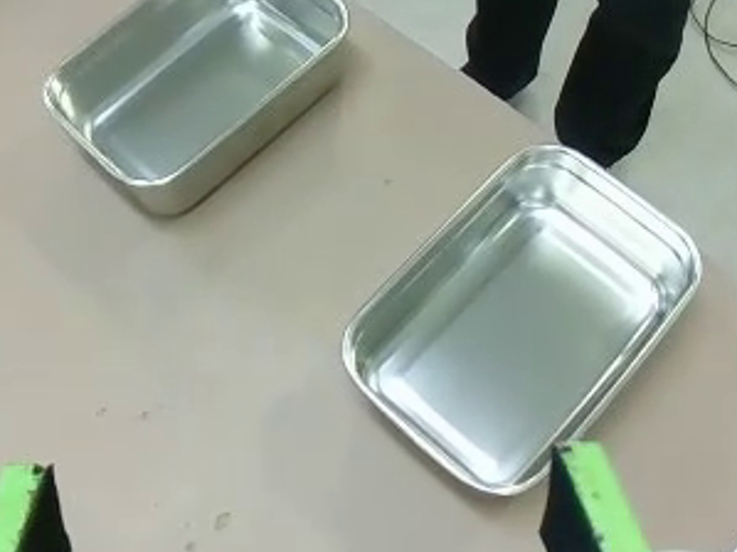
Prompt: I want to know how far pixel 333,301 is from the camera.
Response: The camera is 20.7 inches from pixel 333,301.

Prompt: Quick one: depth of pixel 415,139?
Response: Depth: 22.5 inches.

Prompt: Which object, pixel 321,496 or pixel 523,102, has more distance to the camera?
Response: It's pixel 523,102.

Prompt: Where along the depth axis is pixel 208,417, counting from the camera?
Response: Estimated at 19.6 inches.

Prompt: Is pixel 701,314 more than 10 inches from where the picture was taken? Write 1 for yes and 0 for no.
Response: 1

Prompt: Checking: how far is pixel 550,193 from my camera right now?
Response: Its depth is about 20.7 inches.

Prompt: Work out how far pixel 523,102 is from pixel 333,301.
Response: About 48.5 inches, straight-line.

